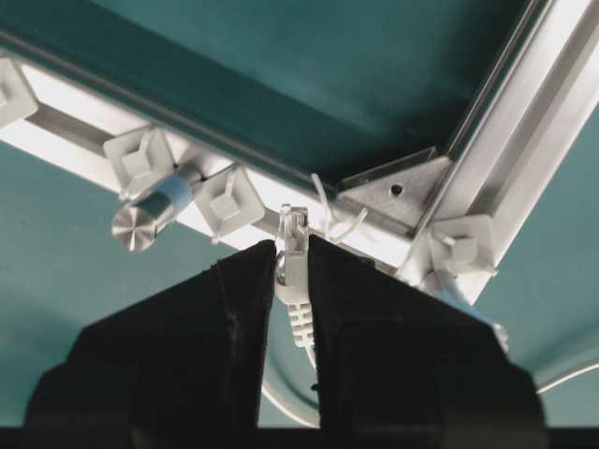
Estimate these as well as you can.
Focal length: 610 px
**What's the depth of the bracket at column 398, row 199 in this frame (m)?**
0.205 m

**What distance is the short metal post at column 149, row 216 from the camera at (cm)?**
15.4 cm

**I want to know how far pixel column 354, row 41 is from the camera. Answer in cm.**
21.5 cm

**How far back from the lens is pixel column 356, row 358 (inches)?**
3.1 in

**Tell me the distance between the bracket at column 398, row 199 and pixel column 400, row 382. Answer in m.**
0.135 m

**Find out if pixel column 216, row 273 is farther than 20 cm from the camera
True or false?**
false

